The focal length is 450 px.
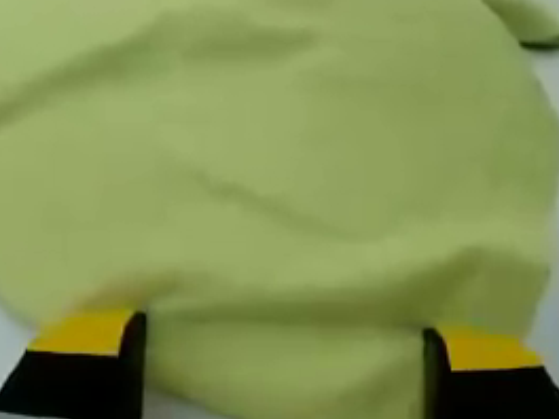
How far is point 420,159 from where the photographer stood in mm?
155

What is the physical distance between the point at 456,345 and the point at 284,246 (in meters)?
0.061

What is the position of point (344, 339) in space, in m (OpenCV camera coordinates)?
(0.019, 0.039, 0.130)

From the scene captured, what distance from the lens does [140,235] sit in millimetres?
143

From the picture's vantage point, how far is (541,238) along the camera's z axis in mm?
142

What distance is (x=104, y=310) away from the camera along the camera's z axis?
13.3 cm

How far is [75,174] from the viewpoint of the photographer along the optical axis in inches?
6.02

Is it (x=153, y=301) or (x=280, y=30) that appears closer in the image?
(x=153, y=301)

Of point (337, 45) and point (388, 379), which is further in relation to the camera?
point (337, 45)

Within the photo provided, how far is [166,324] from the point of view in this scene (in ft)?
0.430

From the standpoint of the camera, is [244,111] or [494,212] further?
[244,111]

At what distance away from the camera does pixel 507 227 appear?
14.2 centimetres

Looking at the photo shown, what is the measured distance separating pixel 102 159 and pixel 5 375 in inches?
3.38

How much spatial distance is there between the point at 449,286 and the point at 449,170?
0.044m

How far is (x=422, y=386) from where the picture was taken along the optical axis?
0.122 meters

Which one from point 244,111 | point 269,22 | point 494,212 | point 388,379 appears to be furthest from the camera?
point 269,22

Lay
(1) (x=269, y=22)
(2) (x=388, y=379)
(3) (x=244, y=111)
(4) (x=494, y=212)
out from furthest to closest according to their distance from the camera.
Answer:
(1) (x=269, y=22) → (3) (x=244, y=111) → (4) (x=494, y=212) → (2) (x=388, y=379)

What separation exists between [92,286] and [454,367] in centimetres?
10.8

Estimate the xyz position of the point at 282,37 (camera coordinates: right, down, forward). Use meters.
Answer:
(0.001, -0.073, 0.182)

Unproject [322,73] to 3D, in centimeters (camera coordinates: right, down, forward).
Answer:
(1.7, -5.4, 17.4)

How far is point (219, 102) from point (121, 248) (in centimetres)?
6.6

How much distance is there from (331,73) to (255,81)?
0.102ft

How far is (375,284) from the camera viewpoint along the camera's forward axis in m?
0.132
